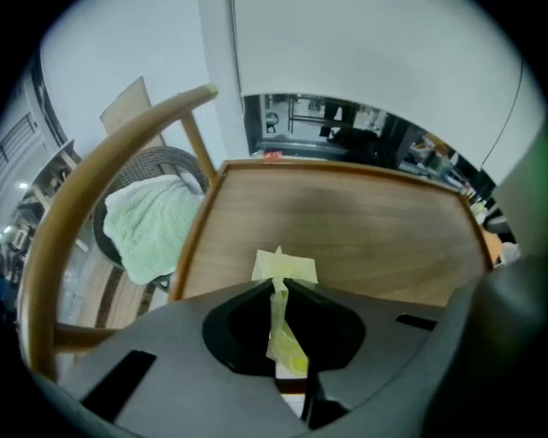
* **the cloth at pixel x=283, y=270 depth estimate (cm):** 11.7
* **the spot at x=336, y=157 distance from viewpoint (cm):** 72.3
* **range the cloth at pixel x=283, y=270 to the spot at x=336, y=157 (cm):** 82.6
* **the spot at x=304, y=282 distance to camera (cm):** 9.4
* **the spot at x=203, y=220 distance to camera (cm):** 15.7
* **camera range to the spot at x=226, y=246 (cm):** 14.4
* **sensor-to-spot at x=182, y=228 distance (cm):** 34.5
